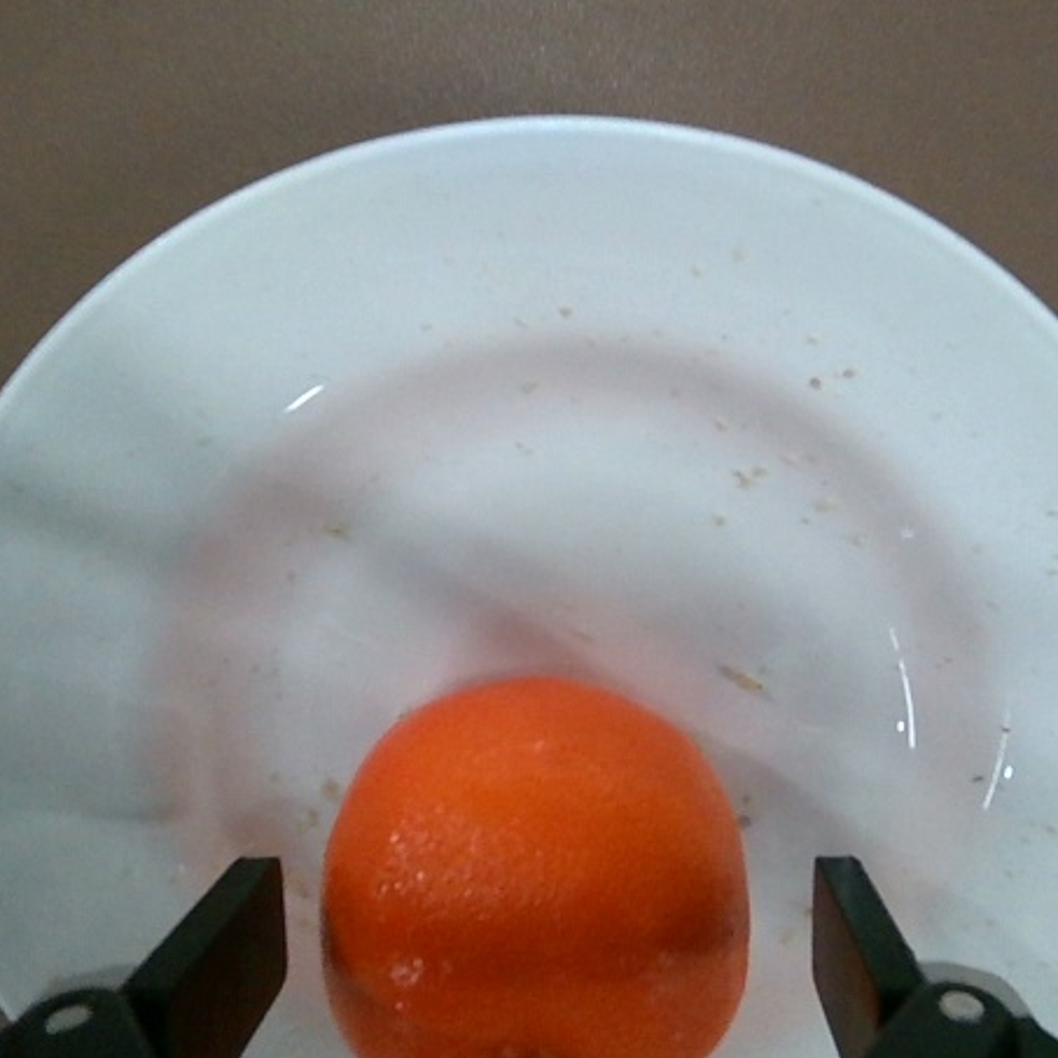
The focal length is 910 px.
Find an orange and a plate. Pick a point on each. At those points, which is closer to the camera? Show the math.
Orange: at (536, 879), depth ≈ 13.4 cm
Plate: at (624, 386), depth ≈ 15.8 cm
Comparison: 13.4 < 15.8
Answer: orange
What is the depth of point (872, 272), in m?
0.131
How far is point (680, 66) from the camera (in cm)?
15.4
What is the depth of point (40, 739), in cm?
16.5
